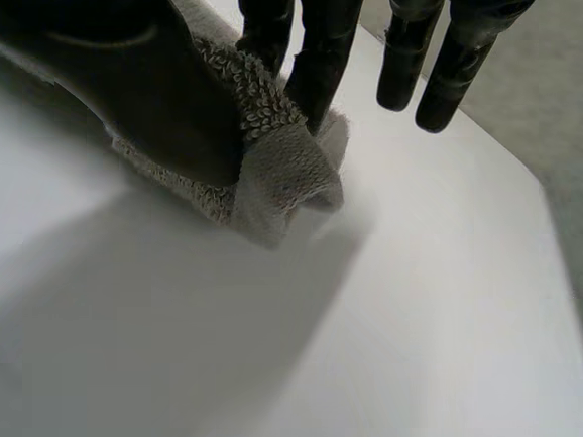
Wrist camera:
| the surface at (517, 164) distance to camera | 58.2 cm. |
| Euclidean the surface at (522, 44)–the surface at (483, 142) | 14.3 cm. |
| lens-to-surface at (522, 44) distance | 55.4 cm. |
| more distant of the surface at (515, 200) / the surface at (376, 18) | The surface at (376, 18). |
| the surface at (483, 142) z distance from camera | 56.5 cm. |
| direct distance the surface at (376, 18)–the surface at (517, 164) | 30.4 cm. |
